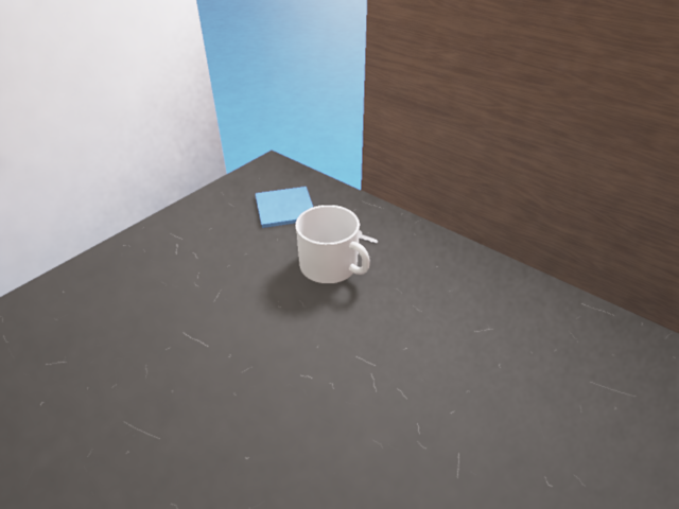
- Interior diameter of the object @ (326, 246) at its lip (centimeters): 8.5 centimeters
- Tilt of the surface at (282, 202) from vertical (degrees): 90°
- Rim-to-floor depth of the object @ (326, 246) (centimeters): 7.3 centimeters
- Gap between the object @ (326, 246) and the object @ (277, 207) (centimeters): 6.6 centimeters
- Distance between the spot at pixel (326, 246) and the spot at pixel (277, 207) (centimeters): 20.7 centimeters
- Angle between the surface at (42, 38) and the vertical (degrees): 0°
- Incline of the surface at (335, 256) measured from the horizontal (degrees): 90°
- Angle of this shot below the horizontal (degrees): 41°
